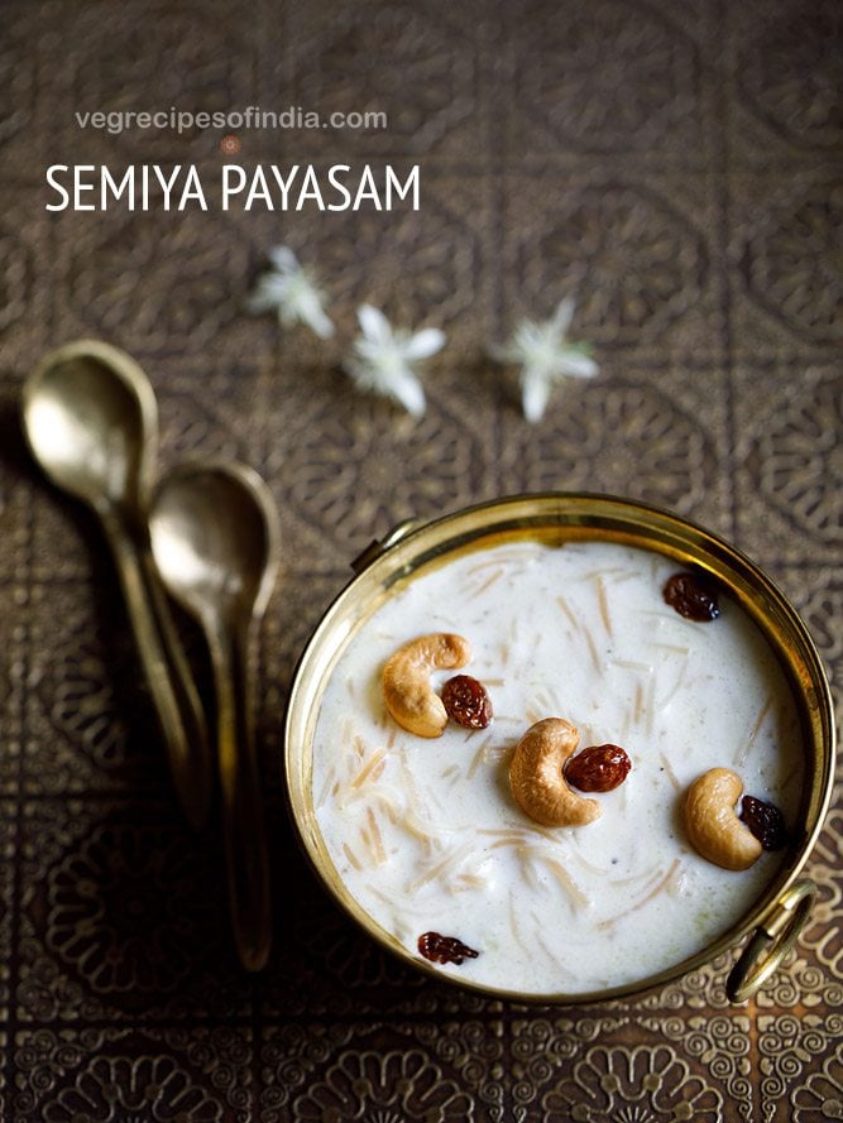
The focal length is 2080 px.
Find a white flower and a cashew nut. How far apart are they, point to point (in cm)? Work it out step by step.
White flower: pixel (545, 358), depth ≈ 55.0 cm
Cashew nut: pixel (549, 776), depth ≈ 46.8 cm
Gap in the image plane ≈ 10.2 cm
Depth gap = 55.0 - 46.8 = 8.2 cm
Straight-line distance = √(gap in the image plane² + depth gap²) = √(10.2² + 8.2²) = 13.1 cm
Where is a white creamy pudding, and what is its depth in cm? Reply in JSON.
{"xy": [468, 805], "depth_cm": 47.9}
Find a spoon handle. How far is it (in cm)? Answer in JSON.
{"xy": [242, 796], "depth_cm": 51.5}
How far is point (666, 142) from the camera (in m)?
0.573
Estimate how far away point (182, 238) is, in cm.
56.9
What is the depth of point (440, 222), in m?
0.570
